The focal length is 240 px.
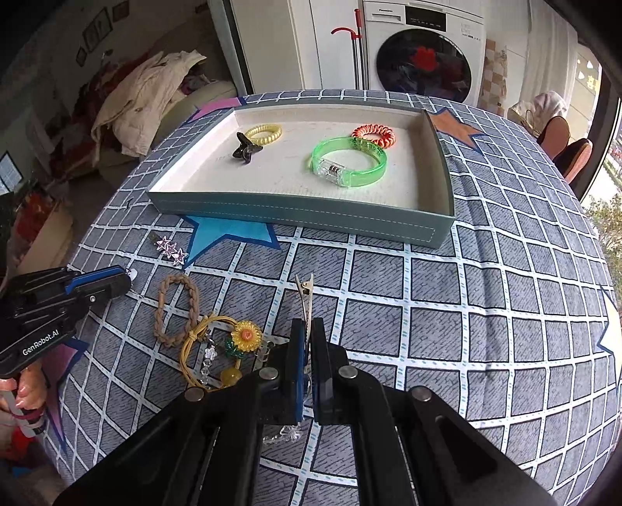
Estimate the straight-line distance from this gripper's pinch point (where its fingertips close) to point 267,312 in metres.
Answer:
0.04

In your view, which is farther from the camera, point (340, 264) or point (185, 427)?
point (340, 264)

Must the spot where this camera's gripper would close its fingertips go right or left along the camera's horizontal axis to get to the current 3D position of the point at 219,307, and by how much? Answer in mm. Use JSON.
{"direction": "left", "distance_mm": 63}

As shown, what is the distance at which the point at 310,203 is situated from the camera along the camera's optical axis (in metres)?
0.16

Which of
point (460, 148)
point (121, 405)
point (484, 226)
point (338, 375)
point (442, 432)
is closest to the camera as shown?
point (442, 432)

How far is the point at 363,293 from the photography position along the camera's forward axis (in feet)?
0.51

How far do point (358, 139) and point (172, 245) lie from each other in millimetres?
219

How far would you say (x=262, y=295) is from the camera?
165 mm

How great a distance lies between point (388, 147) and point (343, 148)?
5.4cm

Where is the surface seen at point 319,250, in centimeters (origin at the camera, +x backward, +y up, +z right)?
(-17.9, 1.1, 1.1)

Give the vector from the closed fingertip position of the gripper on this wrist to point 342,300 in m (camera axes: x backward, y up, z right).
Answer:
(-0.025, 0.014, 0.024)

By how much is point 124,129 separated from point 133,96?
0.545 ft

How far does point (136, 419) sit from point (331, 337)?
163mm

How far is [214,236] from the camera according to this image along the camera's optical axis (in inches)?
7.98

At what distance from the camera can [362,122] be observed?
11.02 inches

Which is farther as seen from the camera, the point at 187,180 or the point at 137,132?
the point at 137,132

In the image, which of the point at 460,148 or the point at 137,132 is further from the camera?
the point at 137,132

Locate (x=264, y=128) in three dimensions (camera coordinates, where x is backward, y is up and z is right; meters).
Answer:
(-0.295, 0.194, -0.056)

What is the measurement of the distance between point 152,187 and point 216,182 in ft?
0.25

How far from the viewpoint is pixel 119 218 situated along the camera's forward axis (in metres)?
0.27

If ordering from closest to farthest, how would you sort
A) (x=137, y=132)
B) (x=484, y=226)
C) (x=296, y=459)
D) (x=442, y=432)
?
(x=442, y=432)
(x=296, y=459)
(x=484, y=226)
(x=137, y=132)

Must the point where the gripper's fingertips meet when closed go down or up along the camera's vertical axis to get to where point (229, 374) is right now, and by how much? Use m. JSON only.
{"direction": "down", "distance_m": 0.028}

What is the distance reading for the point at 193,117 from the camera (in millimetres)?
432

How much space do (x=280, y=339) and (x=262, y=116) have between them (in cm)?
32.6

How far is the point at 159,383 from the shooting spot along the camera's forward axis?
136mm

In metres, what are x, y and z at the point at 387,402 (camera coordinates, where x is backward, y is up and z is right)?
(-0.063, -0.043, 0.026)

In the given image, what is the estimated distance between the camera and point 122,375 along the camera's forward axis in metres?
0.14
